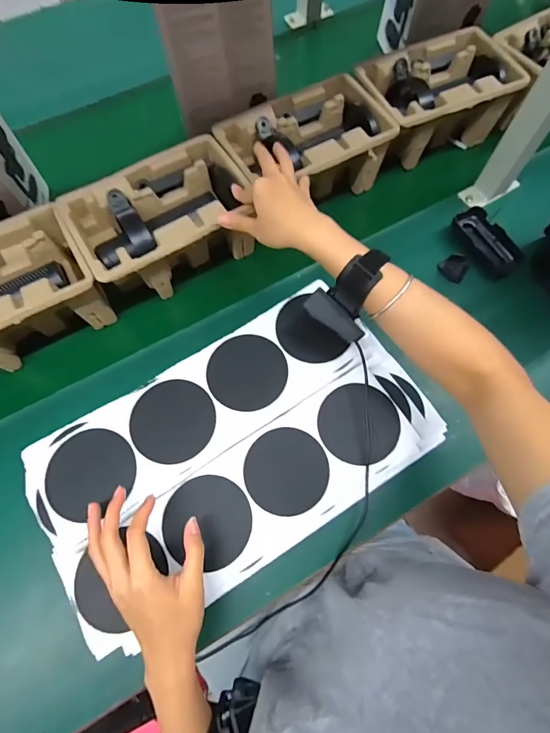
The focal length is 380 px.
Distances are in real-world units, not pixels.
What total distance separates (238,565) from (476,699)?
26.6 centimetres

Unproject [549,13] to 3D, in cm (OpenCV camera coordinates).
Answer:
(44.0, -56.5, 60.3)

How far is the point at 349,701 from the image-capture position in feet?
0.756

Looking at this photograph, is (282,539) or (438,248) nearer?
(282,539)

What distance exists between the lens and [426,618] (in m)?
0.235

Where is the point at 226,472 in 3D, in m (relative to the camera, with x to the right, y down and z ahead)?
(-0.055, 0.120, 0.424)

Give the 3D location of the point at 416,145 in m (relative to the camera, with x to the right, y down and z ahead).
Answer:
(0.219, -0.342, 0.583)

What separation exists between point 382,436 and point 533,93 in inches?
18.35

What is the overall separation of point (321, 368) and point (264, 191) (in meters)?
0.211

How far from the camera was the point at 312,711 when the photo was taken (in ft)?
0.806

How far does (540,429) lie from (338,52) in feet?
2.927

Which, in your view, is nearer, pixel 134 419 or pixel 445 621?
pixel 445 621

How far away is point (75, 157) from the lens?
27.42 inches

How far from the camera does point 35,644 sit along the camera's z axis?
1.366 feet

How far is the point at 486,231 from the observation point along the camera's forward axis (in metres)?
0.554

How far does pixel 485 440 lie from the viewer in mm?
312

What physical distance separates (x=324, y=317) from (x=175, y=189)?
29.3 centimetres

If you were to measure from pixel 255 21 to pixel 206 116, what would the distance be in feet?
0.429

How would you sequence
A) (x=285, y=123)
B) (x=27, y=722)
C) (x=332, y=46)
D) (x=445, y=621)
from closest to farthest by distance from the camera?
(x=445, y=621)
(x=27, y=722)
(x=285, y=123)
(x=332, y=46)

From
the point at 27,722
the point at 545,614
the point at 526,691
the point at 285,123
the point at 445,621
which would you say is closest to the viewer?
the point at 526,691

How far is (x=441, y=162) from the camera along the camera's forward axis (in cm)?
64.1

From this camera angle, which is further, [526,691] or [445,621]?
[445,621]

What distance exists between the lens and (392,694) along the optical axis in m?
0.213
